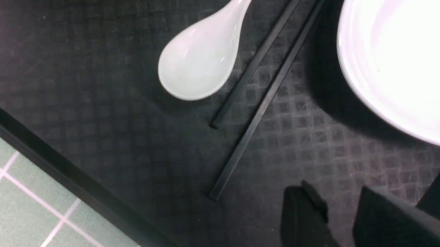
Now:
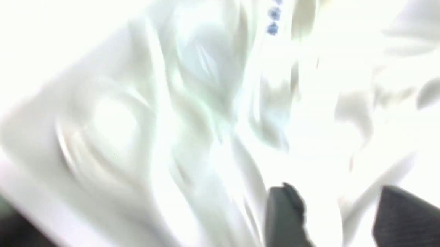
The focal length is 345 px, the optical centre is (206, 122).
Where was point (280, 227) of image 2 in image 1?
on the gripper
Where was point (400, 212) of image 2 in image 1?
on the gripper
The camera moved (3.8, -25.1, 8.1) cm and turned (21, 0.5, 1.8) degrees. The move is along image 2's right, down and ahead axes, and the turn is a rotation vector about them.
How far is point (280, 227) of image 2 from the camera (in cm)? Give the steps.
Match in image 1: it moves with the camera, so can't triangulate
Depth ≈ 8.8 cm
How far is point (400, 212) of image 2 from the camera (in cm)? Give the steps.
Match in image 1: it moves with the camera, so can't triangulate
Depth ≈ 10.4 cm
